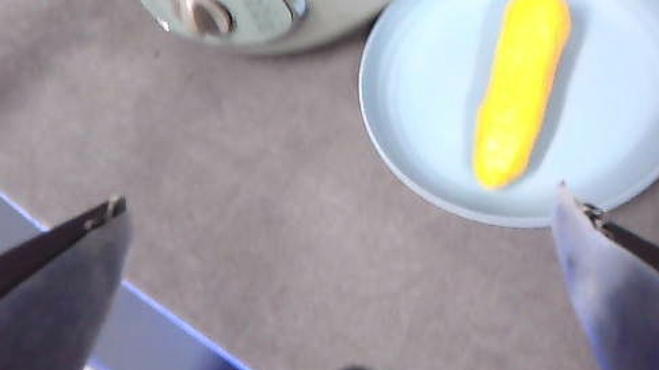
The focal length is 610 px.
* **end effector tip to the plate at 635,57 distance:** 0.305 m
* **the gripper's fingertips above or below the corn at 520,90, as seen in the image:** Below
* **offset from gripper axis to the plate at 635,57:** 0.177 m right, 0.042 m down
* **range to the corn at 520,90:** 0.355 m
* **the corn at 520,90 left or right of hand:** Right
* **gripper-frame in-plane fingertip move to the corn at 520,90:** 0.101 m right, 0.053 m down
